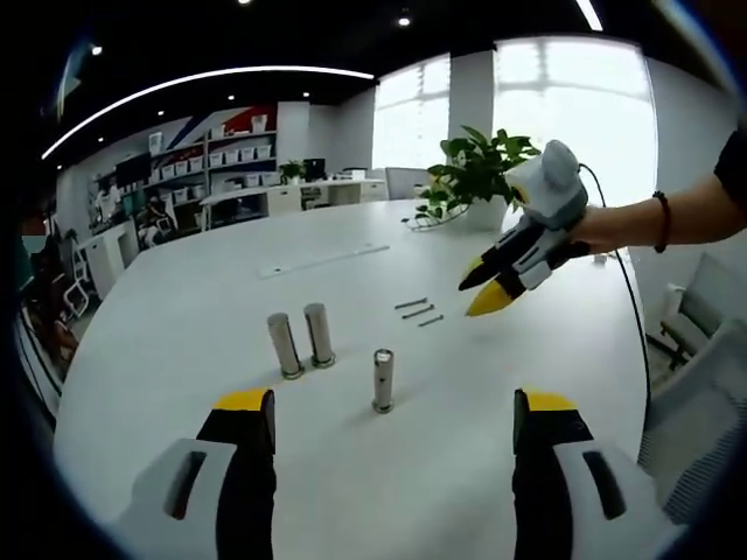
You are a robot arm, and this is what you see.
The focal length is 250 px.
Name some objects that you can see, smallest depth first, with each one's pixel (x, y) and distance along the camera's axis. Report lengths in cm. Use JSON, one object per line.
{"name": "silver metal cylinder", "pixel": [383, 403], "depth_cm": 18.7}
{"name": "silver metal cylinder", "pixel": [278, 324], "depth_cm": 19.2}
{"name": "silver metal cylinder", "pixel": [323, 356], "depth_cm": 23.2}
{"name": "green potted plant", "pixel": [472, 181], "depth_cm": 70.9}
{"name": "green potted plant", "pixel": [292, 172], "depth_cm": 294.6}
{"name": "white storage bin", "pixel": [195, 163], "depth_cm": 328.1}
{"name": "white storage bin", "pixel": [259, 121], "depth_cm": 377.5}
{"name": "white storage bin", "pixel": [246, 153], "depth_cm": 388.2}
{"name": "white storage bin", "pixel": [263, 152], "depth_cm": 407.7}
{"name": "white storage bin", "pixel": [251, 180], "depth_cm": 413.8}

